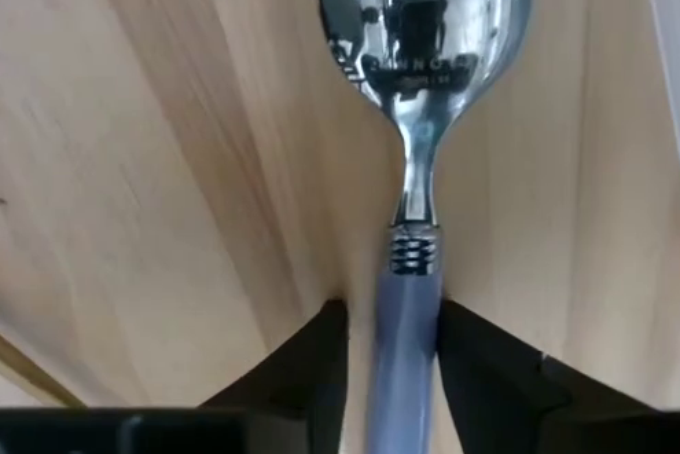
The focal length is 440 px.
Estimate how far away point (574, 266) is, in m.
0.094
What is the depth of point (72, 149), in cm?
8.1
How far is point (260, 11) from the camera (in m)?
0.071
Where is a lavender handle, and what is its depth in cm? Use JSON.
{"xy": [407, 308], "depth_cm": 8.8}
